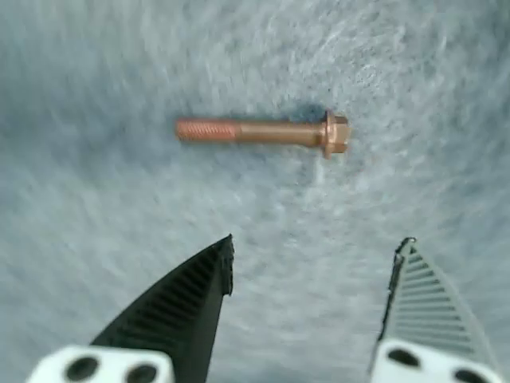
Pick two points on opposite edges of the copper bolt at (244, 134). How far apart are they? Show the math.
True span ~ 7.3 cm
Edge pixels: (176, 134), (349, 134)
Apparent span = 349 - 176 = 173 px
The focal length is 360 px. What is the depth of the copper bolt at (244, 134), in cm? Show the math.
Depth = focal length * true span / apparent span = 360 * 7.3 / 173 = 15.2 cm
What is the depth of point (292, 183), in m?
0.168
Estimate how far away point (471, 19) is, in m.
0.141
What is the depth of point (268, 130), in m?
0.152
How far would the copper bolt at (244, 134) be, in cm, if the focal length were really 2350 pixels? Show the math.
Depth = focal length * true span / apparent span = 2350 * 7.3 / 173 = 99.2 cm
